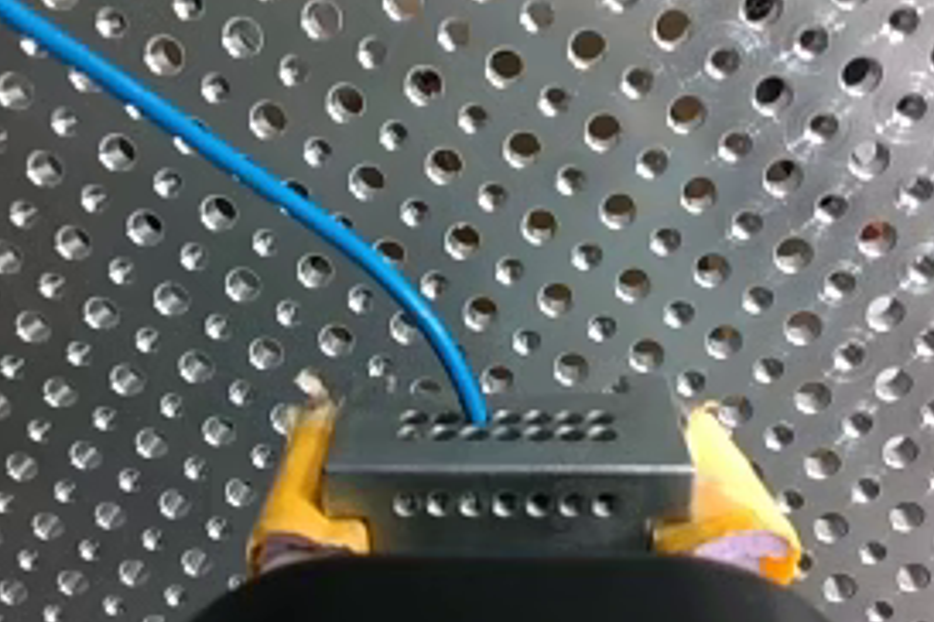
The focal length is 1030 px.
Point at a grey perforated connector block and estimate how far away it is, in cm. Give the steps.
Position in the image: (552, 480)
Edges: (325, 487), (690, 461)
Apparent span = sqrt((690 - 325)^2 + (487 - 461)^2) = 366 px
Physical span ≈ 4.0 cm
Distance = focal length * physical span / apparent span = 1030 * 4.0 / 366 = 11.3 cm
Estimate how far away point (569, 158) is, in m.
0.252
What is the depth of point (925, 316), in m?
0.260
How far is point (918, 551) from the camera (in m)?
0.284
